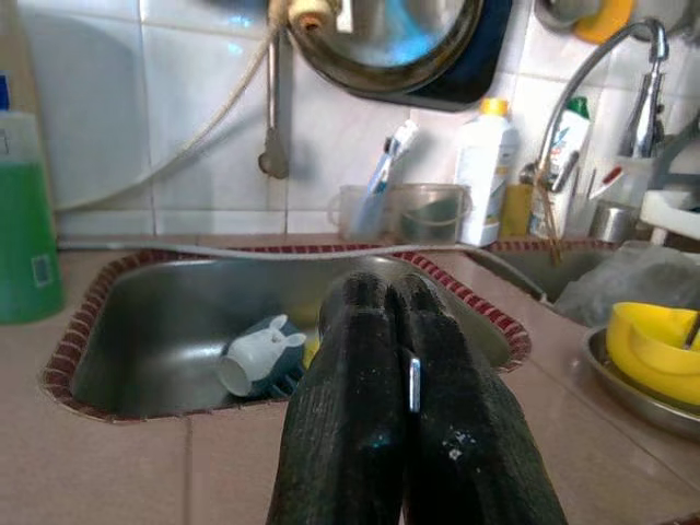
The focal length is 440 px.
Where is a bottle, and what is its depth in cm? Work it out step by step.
Pixel: (489, 141)
Edge pixels: (477, 245), (493, 99)
Span in the image = √((493 − 477)² + (245 − 99)²) = 147 px
Actual span ≈ 22.1 cm
Depth = focal length × actual span ÷ span in the image = 440 × 22.1 ÷ 147 = 66.1 cm
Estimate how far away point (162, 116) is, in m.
0.57
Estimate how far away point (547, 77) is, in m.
0.75
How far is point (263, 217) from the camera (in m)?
0.67
